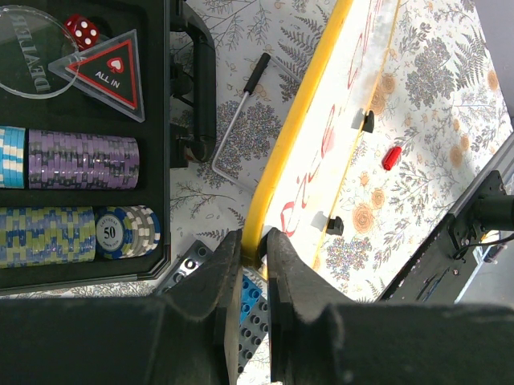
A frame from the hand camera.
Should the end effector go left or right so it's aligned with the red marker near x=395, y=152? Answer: right
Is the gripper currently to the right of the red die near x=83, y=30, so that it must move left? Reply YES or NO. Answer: YES
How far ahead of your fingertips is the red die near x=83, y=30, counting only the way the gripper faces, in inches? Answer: 6.5in
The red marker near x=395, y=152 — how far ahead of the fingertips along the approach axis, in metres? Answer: 0.290m
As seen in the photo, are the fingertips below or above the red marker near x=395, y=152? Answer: below
